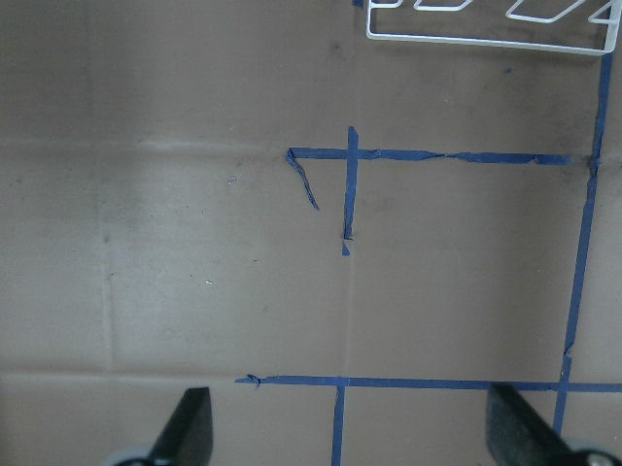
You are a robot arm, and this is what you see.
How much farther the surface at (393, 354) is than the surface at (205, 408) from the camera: 13.4 inches.
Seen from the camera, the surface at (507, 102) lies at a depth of 17.0 inches.
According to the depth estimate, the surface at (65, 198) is 17.6 inches from the camera.
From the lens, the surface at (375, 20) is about 16.5 inches away.
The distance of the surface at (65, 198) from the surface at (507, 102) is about 17.5 inches.
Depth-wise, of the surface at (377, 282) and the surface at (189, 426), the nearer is the surface at (189, 426).
